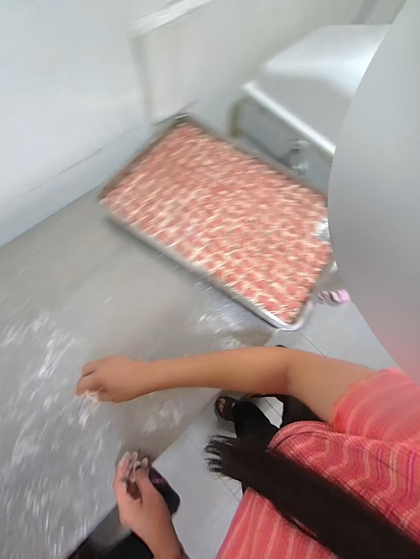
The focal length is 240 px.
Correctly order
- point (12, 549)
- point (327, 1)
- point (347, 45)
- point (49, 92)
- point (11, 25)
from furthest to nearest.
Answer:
1. point (327, 1)
2. point (347, 45)
3. point (49, 92)
4. point (11, 25)
5. point (12, 549)

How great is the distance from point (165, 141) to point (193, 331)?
539 mm

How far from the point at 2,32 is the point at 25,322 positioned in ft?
1.912

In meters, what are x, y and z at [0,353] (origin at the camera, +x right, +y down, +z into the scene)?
(-0.442, 0.157, 0.509)

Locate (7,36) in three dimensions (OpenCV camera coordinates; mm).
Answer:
(-401, -483, 477)

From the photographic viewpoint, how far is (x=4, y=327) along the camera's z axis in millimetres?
526

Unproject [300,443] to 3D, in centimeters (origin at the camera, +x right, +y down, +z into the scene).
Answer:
(8.1, 14.8, 21.7)

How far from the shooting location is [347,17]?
76.2 cm

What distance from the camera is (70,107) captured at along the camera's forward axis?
1.956 ft

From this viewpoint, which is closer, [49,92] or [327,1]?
[49,92]

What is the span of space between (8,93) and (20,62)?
0.221 feet

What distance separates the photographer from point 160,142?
688 millimetres

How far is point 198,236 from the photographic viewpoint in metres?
0.592

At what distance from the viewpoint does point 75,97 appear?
1.941ft

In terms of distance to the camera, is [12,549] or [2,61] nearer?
[12,549]

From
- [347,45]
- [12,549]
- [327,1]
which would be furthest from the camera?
[327,1]

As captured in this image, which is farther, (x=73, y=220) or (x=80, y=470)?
(x=73, y=220)

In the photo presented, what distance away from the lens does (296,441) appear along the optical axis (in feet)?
0.724

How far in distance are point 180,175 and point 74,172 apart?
0.293 m

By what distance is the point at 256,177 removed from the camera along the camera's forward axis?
658 millimetres

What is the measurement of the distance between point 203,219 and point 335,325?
1123 millimetres

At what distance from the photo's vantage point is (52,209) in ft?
2.156

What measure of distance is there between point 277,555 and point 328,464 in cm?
7.5
